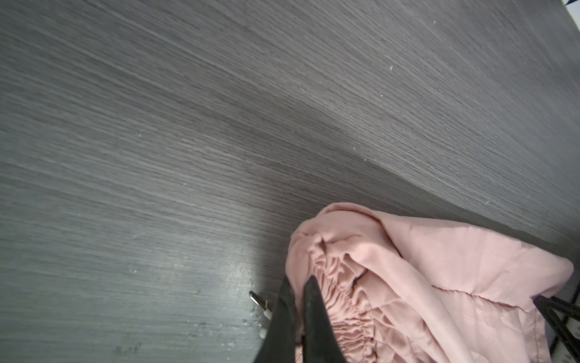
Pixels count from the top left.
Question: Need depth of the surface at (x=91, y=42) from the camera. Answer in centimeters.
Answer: 10.8 cm

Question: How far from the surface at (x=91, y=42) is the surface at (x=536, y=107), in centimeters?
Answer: 41.0 cm

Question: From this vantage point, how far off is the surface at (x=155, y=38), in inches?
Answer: 4.6 in

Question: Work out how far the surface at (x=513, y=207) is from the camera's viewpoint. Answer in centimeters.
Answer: 25.8 cm

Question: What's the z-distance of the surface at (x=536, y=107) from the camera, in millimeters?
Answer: 237 mm

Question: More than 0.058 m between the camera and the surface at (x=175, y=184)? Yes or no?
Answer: yes

